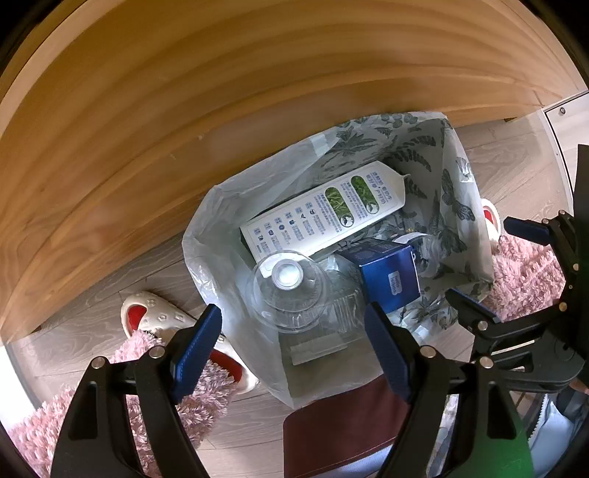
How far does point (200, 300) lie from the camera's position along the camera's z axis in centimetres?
35.9

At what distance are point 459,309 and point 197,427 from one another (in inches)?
10.98

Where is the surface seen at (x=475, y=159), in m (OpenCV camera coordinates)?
(0.426, -0.206, 0.366)

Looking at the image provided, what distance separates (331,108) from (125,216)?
0.522ft

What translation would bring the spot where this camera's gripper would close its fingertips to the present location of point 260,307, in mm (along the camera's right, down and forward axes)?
(-29, 20, 75)

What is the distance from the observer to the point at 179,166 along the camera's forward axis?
0.369ft

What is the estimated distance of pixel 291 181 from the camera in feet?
0.592

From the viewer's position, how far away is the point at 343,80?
9.1 cm

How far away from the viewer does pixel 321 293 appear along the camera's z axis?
225 millimetres

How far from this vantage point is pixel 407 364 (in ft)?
0.215

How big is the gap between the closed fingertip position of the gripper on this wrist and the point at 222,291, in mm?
67

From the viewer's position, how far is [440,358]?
64mm

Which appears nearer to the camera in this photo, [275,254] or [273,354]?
[273,354]

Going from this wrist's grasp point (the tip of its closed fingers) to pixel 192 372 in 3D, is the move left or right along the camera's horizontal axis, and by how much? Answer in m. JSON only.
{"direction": "left", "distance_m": 0.040}

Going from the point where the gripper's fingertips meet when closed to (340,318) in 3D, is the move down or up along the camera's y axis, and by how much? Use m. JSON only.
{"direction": "down", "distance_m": 0.036}

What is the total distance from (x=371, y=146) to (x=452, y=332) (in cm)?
41.8

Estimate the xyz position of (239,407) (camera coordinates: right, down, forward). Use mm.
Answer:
(-104, 317, 362)

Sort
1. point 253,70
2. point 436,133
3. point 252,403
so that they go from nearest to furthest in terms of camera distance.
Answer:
1. point 253,70
2. point 436,133
3. point 252,403

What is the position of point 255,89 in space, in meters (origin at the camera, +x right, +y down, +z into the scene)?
(-0.015, -0.067, 0.078)

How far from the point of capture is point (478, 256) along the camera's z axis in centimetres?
17.8

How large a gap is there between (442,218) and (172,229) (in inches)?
12.56

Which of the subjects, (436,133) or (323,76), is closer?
(323,76)

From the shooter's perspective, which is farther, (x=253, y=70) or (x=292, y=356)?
(x=292, y=356)

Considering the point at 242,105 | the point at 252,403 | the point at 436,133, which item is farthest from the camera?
the point at 252,403

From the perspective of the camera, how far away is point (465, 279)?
0.667ft

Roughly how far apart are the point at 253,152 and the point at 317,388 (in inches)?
7.66

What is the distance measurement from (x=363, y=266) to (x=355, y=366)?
0.313 feet
